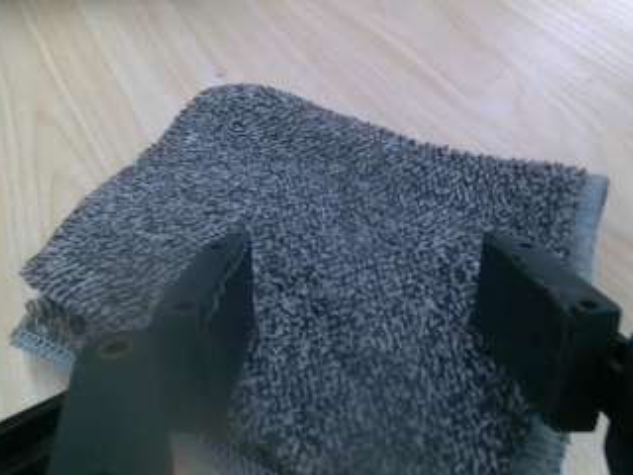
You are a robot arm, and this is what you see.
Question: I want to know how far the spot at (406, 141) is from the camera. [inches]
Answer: The camera is 6in from the spot at (406, 141).

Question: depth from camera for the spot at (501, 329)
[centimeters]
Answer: I'd estimate 8cm.

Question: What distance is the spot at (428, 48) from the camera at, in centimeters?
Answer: Maybe 20cm.

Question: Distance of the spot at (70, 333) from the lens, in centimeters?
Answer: Depth: 10cm.

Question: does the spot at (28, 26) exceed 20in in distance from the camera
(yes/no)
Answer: No

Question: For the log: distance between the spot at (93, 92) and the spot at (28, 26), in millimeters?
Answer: I get 75mm.

